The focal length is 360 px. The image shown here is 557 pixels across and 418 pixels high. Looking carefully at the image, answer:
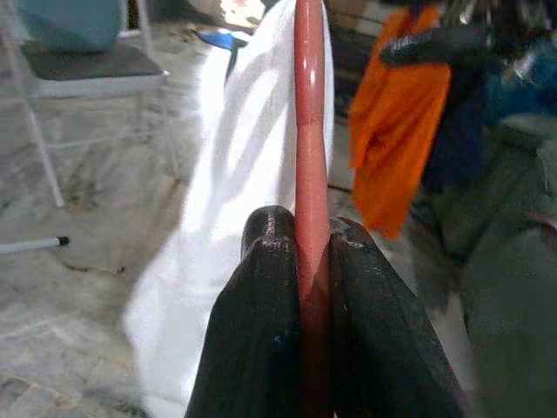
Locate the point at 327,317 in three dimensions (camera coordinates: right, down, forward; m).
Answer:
(0.009, 0.022, 0.071)

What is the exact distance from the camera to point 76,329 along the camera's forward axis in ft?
2.820

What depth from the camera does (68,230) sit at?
3.513 feet

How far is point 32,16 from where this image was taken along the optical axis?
3.336 feet

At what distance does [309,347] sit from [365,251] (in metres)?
0.022

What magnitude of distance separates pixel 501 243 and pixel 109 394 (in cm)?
106.0

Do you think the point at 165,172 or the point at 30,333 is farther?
the point at 165,172

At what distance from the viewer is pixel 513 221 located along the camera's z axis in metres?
0.948

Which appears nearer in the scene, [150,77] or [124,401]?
[124,401]

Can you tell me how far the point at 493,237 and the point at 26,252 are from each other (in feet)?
4.378

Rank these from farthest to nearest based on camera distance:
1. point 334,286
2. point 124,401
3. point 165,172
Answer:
point 165,172 → point 124,401 → point 334,286

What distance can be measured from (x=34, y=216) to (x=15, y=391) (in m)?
0.533

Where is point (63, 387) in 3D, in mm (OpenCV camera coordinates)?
(-480, 398, 771)

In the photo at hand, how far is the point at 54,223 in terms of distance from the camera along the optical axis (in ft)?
3.548

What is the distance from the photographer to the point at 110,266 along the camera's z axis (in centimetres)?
100.0

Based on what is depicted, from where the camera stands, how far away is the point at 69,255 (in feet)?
3.292

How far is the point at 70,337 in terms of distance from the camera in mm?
846
